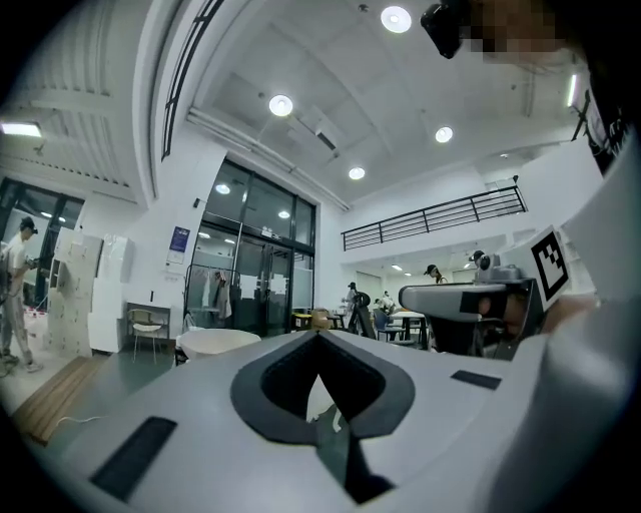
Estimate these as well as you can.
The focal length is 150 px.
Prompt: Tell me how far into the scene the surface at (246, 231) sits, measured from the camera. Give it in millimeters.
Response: Around 3376 mm

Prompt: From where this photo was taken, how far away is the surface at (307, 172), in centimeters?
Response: Around 479.8 cm

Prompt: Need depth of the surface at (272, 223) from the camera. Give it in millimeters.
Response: Around 4126 mm

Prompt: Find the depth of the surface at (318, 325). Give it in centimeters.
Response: Around 381.0 cm

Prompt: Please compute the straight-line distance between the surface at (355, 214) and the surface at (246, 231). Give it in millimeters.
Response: Around 4036 mm

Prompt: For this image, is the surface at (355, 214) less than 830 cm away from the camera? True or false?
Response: True

